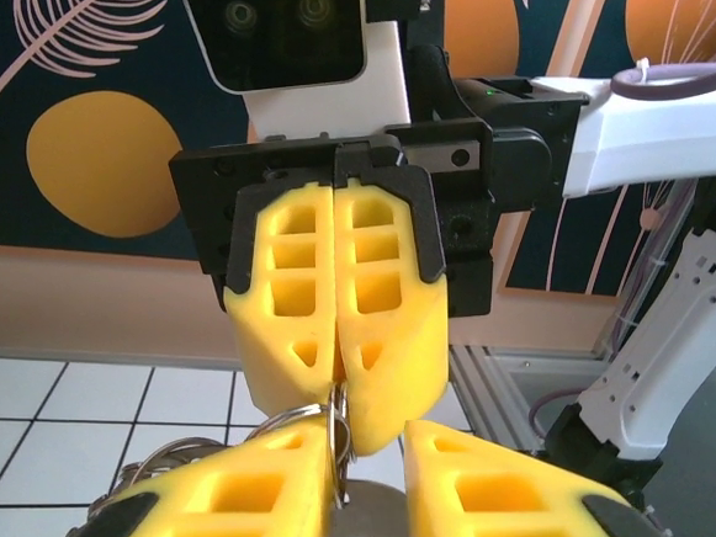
- closer one (the surface at column 228, row 33, the surface at column 5, row 506): the surface at column 228, row 33
- 3D dist the surface at column 245, row 296 to the surface at column 581, row 323: 789 mm
- estimated 3D distance, the surface at column 175, row 94 to the surface at column 173, row 136: 48 mm
- the surface at column 200, row 159 z-depth: 146 mm
- closer to viewer the surface at column 175, row 94 vs the surface at column 581, row 323: the surface at column 175, row 94
- the surface at column 245, row 296 range from camera: 110 mm
- d(the surface at column 5, row 506, the surface at column 200, row 159): 462 mm
- the surface at column 173, row 136 depth: 569 mm
